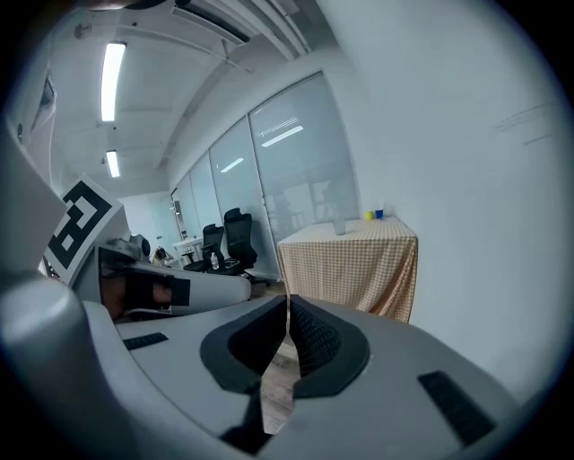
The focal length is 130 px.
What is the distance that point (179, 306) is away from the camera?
76 millimetres

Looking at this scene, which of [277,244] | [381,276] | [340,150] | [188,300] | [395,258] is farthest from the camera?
[340,150]

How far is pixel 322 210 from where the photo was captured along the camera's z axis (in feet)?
4.403

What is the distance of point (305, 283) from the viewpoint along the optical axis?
0.883 m

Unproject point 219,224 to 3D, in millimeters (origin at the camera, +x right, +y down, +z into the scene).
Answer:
(-1262, -107, 2345)

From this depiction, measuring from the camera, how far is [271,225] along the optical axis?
1732mm

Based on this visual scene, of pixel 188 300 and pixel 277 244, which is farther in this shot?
pixel 277 244

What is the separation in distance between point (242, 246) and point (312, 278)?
1.047 m

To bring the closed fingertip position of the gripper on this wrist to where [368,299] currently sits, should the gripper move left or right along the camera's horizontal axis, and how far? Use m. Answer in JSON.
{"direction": "right", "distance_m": 0.481}

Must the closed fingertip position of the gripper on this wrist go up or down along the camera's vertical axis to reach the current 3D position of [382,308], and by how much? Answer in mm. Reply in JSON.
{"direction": "down", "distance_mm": 408}

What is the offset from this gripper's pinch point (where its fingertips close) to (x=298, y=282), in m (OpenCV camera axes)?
(0.080, 0.315, 0.808)

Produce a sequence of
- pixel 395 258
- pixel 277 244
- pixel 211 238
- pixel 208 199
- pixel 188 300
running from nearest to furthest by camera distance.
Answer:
1. pixel 188 300
2. pixel 395 258
3. pixel 277 244
4. pixel 211 238
5. pixel 208 199

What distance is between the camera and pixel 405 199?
797mm

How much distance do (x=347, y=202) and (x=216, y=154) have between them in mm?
2202

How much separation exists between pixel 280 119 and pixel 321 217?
4.025 feet

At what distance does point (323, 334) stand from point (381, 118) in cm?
144.9

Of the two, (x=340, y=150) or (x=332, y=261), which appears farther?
(x=340, y=150)

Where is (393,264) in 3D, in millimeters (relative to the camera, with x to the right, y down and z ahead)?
(526, 173, 569)

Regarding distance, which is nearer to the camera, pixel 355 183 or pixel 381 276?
pixel 381 276

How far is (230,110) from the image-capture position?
1.631 m

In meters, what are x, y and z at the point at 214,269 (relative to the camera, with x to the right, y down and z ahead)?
(-0.874, 0.479, 1.479)

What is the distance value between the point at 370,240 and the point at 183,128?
14.733 ft

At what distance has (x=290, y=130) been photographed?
1288 millimetres

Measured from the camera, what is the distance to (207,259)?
6.138 feet

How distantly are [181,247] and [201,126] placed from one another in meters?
2.543

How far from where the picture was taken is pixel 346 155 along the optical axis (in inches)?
42.75

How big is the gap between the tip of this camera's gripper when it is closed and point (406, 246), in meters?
0.703
